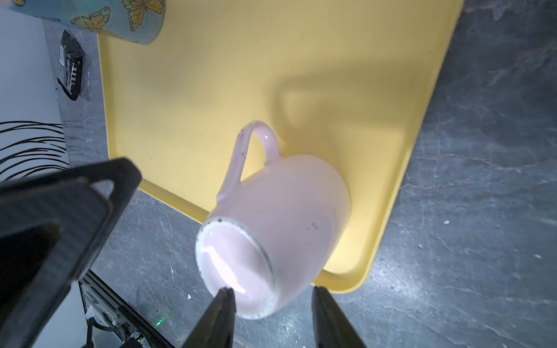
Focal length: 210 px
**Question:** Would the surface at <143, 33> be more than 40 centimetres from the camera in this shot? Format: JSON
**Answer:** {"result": false}

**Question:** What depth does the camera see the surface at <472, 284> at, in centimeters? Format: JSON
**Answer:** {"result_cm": 14.9}

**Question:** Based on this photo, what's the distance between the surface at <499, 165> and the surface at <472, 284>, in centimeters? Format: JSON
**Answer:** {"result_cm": 7.9}

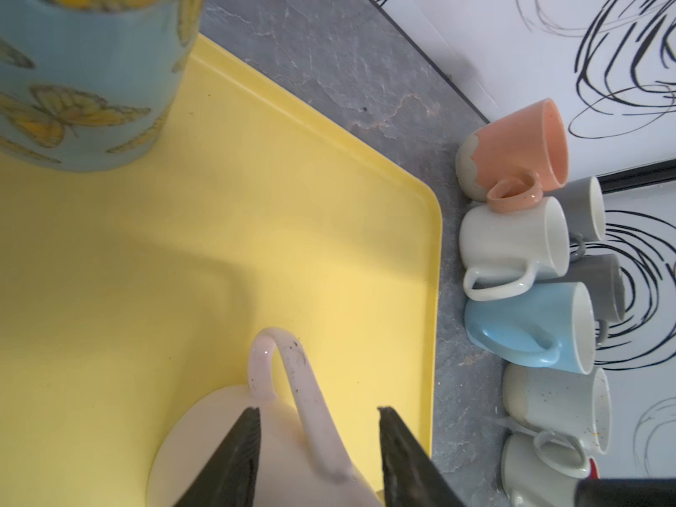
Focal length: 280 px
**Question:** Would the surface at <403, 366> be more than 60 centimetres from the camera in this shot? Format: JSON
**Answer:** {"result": false}

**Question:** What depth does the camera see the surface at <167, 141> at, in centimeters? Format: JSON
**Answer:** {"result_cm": 15.1}

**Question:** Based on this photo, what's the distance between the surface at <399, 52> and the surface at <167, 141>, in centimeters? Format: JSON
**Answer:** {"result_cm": 26.9}

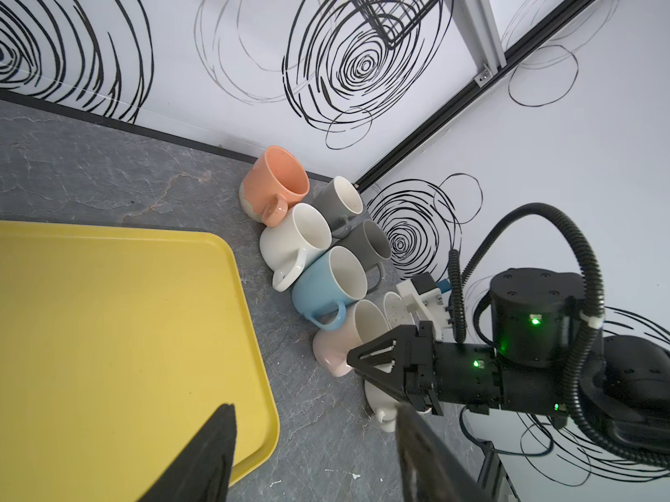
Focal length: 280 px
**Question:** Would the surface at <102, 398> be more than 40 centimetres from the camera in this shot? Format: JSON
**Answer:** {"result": false}

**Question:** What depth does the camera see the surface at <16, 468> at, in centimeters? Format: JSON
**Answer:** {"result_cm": 18.0}

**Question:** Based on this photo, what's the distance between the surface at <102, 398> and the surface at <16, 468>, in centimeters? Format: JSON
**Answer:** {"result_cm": 5.9}

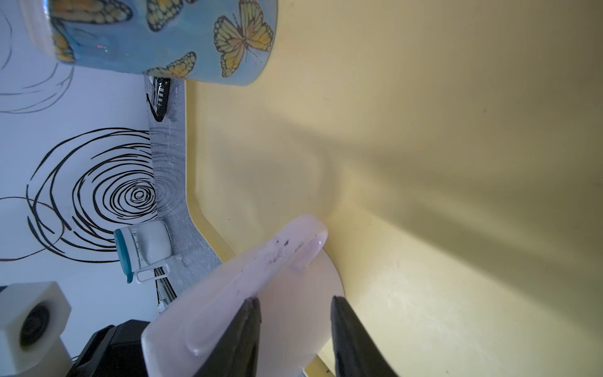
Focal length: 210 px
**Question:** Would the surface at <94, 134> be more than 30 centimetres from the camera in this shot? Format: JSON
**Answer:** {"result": true}

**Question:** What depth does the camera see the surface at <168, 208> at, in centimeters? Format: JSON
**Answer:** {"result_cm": 41.4}

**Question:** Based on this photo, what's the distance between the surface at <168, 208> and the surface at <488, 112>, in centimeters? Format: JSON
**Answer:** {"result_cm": 46.8}

